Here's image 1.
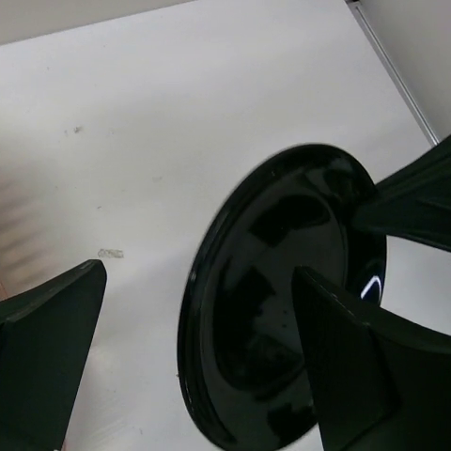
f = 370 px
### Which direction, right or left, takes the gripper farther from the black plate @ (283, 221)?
left

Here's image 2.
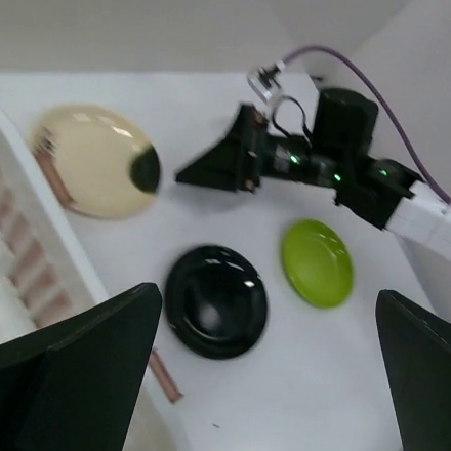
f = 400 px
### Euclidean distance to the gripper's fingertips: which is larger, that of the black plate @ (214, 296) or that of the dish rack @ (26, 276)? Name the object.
the black plate

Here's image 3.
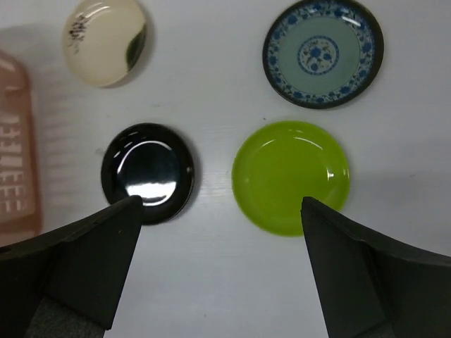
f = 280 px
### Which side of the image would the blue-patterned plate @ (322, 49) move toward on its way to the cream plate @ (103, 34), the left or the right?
left

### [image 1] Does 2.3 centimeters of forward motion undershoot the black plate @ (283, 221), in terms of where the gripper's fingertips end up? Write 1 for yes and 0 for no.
1

